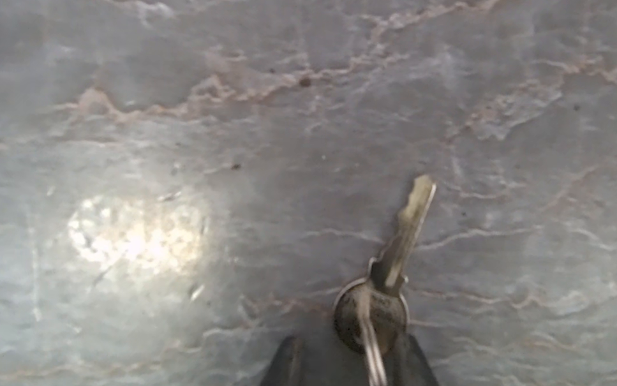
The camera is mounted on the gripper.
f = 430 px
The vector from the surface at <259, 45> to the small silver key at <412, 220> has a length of 4.8 centimeters.
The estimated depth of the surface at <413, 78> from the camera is 8.6 centimeters.
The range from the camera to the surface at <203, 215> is 9.6 centimeters.
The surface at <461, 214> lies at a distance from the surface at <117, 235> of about 7.4 centimeters.
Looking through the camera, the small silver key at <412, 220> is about 9.5 centimeters away.
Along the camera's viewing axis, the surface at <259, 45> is 8.5 centimeters out.
